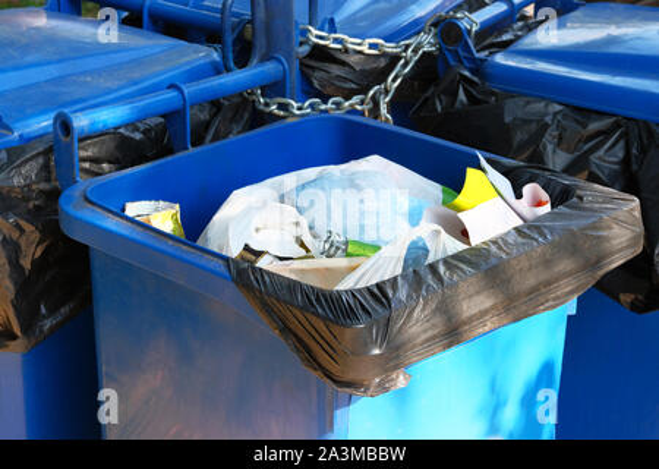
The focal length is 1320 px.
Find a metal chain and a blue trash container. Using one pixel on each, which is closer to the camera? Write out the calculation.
Metal chain: at (365, 47), depth: about 223.4 cm
Blue trash container: at (236, 353), depth: about 164.4 cm
Compare the depths: 164.4 < 223.4
Answer: blue trash container
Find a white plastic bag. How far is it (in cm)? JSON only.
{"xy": [327, 205], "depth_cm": 186.6}
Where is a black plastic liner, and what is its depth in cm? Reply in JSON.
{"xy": [451, 287], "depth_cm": 155.1}
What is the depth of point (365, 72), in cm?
228.5
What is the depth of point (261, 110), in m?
2.160
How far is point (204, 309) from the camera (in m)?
1.656
